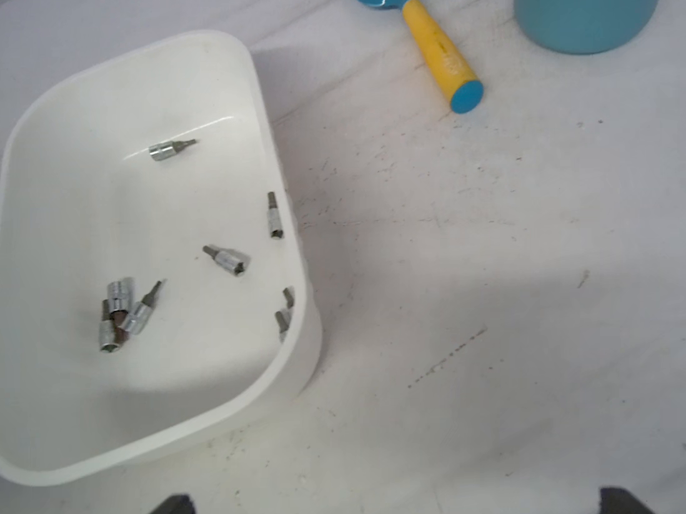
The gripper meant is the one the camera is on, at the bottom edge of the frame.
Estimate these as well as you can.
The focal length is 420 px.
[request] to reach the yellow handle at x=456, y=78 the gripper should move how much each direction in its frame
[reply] 4.0 centimeters to the right, 7.1 centimeters up and 24.8 centimeters forward to get there.
